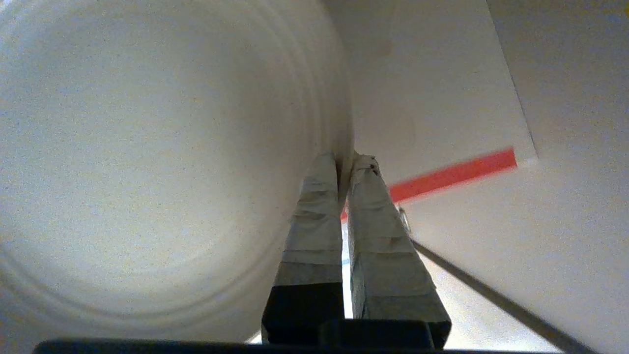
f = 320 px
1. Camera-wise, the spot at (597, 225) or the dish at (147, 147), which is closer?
The spot at (597, 225)
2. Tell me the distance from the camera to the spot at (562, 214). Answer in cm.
15cm
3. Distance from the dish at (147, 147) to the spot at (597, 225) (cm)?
21cm
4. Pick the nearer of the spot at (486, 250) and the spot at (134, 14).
The spot at (134, 14)
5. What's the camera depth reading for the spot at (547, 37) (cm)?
12cm
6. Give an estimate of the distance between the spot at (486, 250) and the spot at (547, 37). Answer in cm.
16cm
